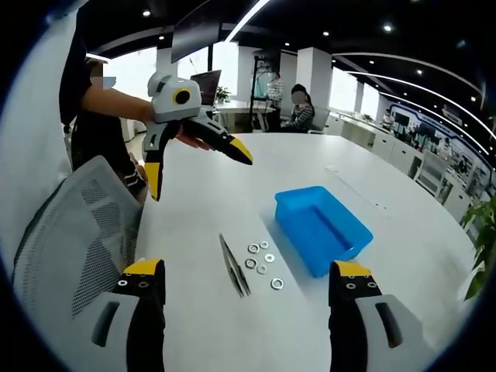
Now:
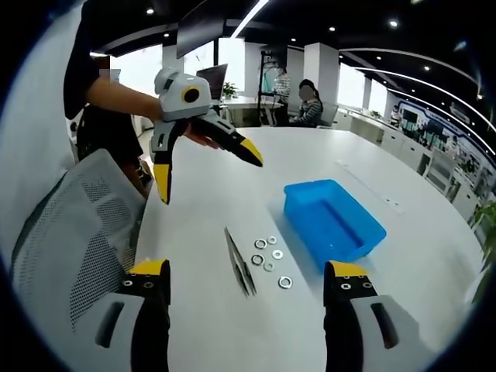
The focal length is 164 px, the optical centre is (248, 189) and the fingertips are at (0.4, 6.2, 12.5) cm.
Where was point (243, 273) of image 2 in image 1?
[238, 276]
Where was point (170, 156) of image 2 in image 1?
[162, 155]
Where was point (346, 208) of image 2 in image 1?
[335, 214]
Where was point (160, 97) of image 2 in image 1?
[152, 99]
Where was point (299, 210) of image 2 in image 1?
[290, 216]
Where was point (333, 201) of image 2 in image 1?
[322, 207]
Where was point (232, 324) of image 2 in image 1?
[228, 323]
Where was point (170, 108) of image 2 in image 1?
[162, 109]
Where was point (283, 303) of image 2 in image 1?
[275, 303]
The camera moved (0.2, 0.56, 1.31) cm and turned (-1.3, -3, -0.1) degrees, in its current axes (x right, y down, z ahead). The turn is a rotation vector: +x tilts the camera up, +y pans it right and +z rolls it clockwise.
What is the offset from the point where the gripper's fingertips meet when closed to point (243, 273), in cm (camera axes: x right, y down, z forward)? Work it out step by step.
Same point in image 1: (238, 276)
Lens distortion: small
Without the rotation = (238, 276) rotated by (1.3, 3, 0.1) degrees = (247, 271)
Shift in x = 247 - 243 = 4 px, too small to triangulate
Depth ~ 20.1 cm
Right of the camera ~ -0.7 cm
Down from the camera ~ 11.4 cm
Offset = (right, down, depth) - fingertips = (-0.7, 11.4, 20.1) - (0.4, 6.2, 12.5) = (-1.1, 5.2, 7.6) cm
Between the fingers? no
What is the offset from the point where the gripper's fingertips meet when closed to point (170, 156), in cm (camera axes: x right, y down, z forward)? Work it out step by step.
Same point in image 1: (162, 155)
Lens distortion: too large to triangulate
Depth ~ 19.7 cm
Right of the camera ~ -10.3 cm
Down from the camera ~ -4.4 cm
Offset = (right, down, depth) - fingertips = (-10.3, -4.4, 19.7) - (0.4, 6.2, 12.5) = (-10.7, -10.6, 7.2) cm
Between the fingers? no
